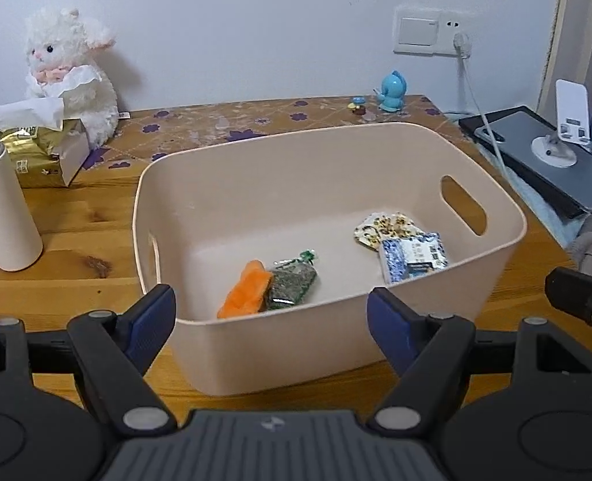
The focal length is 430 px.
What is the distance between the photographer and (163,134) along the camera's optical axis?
2.122ft

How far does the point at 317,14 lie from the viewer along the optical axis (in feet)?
2.16

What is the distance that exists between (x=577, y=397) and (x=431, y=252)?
0.36 meters

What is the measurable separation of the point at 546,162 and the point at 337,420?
0.78 m

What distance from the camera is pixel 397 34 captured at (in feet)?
2.31

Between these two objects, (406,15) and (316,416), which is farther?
(406,15)

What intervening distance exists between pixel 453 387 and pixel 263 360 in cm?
21.3

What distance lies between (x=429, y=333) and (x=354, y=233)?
1.131ft

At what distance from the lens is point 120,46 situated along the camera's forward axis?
632 mm

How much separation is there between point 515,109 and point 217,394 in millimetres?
848

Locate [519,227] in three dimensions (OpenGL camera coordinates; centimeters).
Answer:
(18.0, 0.6, -31.1)

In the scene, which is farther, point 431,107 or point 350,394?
point 431,107

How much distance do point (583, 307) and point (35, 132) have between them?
63.6cm

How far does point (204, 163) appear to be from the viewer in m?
0.39

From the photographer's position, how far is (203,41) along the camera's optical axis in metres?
0.66

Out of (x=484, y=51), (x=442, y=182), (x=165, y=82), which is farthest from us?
(x=484, y=51)

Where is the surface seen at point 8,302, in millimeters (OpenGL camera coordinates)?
(-301, -75, -377)

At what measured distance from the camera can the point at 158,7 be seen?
601mm

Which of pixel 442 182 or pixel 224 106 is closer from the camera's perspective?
pixel 442 182

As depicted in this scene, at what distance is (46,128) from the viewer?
0.52 meters

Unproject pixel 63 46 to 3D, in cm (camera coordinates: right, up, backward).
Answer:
(-34.5, 28.0, -51.9)

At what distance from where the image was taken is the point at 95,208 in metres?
0.50

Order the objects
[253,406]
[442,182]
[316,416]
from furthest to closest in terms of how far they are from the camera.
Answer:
[442,182] → [253,406] → [316,416]
